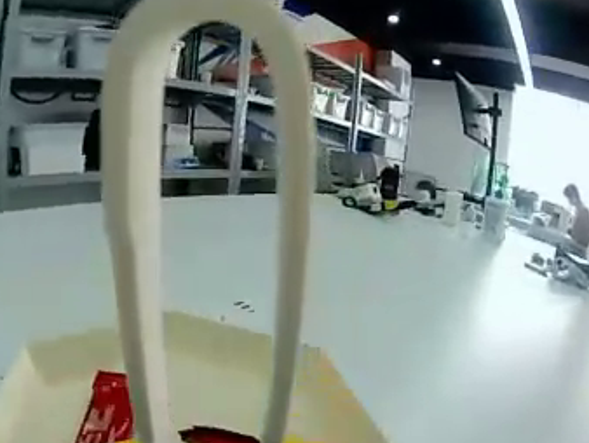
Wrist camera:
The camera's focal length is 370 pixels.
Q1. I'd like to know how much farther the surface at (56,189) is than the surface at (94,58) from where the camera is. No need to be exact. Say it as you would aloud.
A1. thirty-three centimetres

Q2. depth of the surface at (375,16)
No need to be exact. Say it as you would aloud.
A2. three hundred eighty-two centimetres

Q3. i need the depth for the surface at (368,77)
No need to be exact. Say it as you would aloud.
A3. three hundred forty-four centimetres

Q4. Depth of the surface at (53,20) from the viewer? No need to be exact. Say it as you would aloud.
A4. one hundred sixty-six centimetres

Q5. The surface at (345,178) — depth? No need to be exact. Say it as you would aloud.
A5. three hundred three centimetres

